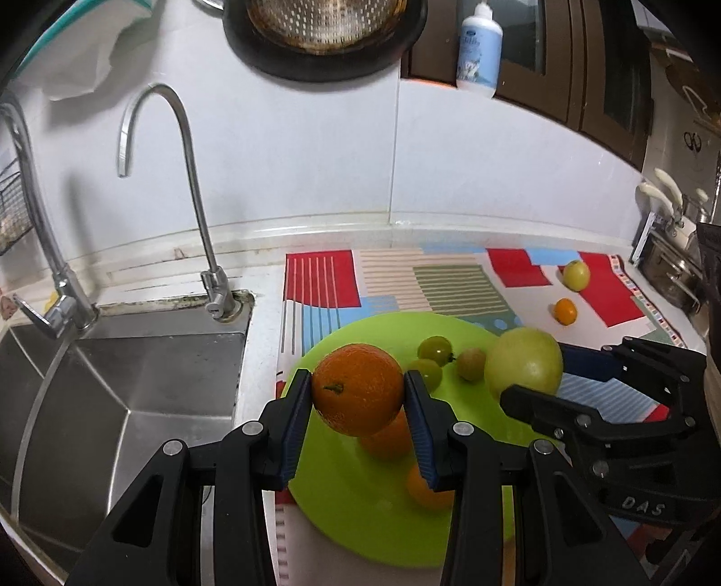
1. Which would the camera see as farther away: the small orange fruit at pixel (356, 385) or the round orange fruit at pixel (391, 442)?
the round orange fruit
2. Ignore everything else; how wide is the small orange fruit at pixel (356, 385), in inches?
approx. 1.4 in
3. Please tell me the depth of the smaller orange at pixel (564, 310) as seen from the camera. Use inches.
approx. 11.1 in
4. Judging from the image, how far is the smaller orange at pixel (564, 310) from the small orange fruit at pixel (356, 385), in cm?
approx. 32.0 cm
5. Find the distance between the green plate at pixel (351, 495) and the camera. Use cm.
approx. 14.5 cm
